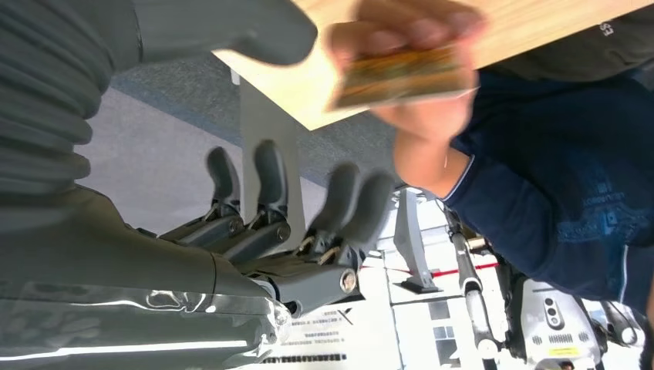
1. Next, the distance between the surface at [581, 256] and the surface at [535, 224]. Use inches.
2.8 inches
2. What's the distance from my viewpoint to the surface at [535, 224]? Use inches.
18.8 inches
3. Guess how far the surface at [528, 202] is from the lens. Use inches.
18.8 inches
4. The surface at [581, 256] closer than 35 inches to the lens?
yes
